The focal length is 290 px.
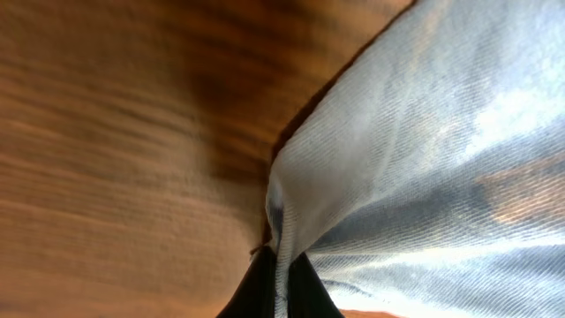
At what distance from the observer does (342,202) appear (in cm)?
8.2

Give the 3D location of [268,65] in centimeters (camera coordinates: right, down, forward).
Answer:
(-0.3, -2.0, 6.1)

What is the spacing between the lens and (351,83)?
2.44 inches

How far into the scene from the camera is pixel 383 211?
8.5cm

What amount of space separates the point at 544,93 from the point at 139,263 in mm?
127

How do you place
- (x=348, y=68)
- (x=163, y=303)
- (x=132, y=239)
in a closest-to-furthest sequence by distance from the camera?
(x=348, y=68)
(x=132, y=239)
(x=163, y=303)

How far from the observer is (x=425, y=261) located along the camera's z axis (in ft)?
0.32

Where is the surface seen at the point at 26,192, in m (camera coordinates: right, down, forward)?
(-0.075, 0.009, 0.082)

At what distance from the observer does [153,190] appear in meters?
0.08

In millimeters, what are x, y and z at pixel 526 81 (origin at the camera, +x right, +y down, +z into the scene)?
(52, -17, 61)

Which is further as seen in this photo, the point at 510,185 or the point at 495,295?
the point at 495,295

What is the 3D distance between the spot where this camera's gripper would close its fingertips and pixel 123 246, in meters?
0.05

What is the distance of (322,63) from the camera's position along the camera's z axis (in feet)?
0.20

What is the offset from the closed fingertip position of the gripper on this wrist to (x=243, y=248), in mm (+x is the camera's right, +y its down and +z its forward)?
(-13, -4, 1)

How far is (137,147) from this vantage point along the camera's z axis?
0.240 feet

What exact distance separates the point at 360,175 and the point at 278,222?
28 millimetres

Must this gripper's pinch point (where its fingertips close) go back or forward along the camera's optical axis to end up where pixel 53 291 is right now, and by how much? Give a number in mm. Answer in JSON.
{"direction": "forward", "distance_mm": 18}

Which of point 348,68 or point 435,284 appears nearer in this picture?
point 348,68

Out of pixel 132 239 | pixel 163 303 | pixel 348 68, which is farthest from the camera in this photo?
pixel 163 303

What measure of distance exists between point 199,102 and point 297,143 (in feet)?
0.08

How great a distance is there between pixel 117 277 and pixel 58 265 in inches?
0.81

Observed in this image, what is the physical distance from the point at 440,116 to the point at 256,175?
4.8 cm

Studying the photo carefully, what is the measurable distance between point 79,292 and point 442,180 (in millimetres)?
139

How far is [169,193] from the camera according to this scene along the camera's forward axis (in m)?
0.08

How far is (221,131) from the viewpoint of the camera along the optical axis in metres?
0.07

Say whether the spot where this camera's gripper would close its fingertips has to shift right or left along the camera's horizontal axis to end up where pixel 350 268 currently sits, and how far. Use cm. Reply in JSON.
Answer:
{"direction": "right", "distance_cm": 2.4}

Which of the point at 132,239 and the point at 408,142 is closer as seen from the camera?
the point at 408,142
